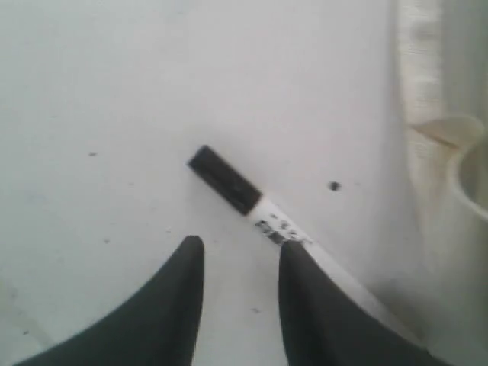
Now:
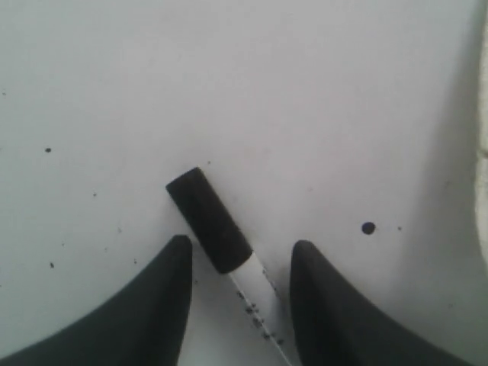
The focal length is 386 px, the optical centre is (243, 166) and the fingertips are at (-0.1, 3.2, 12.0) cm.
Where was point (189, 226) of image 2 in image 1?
[210, 188]
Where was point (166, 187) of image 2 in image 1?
[186, 163]
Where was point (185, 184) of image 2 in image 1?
[200, 159]
